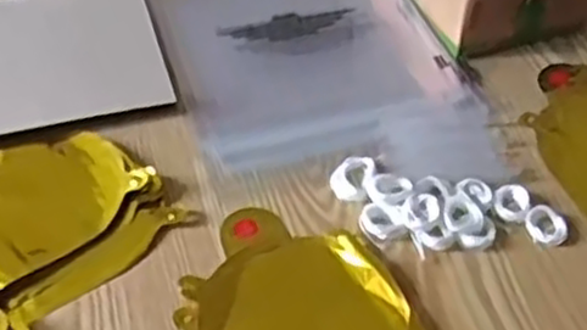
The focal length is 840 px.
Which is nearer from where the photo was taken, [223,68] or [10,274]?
[10,274]

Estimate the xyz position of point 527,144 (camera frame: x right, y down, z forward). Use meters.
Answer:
(0.173, -0.015, 0.604)

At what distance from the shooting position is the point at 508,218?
1.796 feet

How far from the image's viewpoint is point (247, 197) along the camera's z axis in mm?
570

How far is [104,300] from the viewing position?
514 millimetres

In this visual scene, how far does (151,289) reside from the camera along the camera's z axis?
0.518 meters

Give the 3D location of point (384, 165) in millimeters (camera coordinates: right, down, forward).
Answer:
(64, 0, 587)

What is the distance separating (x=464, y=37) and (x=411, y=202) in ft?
0.581

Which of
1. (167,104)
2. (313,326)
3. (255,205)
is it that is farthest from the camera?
(167,104)

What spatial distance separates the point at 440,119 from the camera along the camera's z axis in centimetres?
62.0

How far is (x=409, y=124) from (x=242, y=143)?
0.122 meters

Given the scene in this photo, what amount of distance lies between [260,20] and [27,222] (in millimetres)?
260

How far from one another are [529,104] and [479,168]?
88 millimetres

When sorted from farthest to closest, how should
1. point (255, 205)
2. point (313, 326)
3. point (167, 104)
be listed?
point (167, 104) > point (255, 205) > point (313, 326)

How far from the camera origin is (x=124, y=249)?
539mm

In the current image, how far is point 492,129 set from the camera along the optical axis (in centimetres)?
61.1

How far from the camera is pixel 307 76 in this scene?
0.662 meters

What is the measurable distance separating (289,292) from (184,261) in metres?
0.069

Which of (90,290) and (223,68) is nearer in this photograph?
(90,290)

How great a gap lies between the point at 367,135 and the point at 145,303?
0.199 meters

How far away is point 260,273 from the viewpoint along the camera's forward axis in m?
0.519

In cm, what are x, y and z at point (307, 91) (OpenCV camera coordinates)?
(1.2, -5.6, 64.8)

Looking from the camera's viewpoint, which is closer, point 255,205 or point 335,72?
point 255,205
